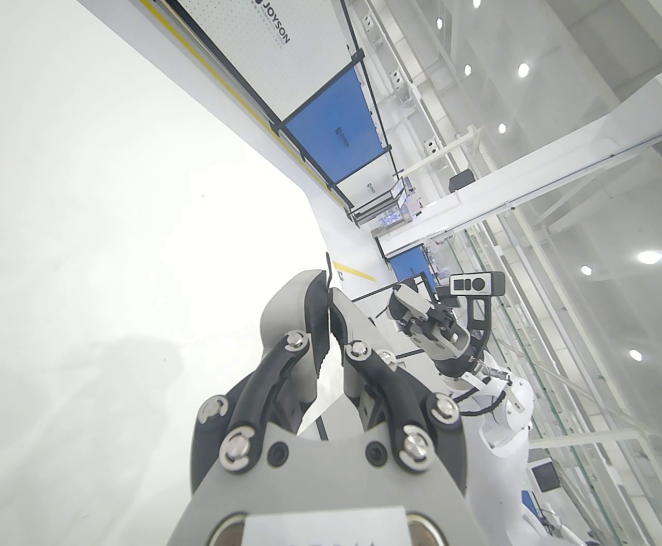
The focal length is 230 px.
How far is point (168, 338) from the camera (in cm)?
22.0
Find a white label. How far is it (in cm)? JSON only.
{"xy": [373, 526], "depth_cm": 4.5}
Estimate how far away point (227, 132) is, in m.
0.442
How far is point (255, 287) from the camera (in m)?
0.361
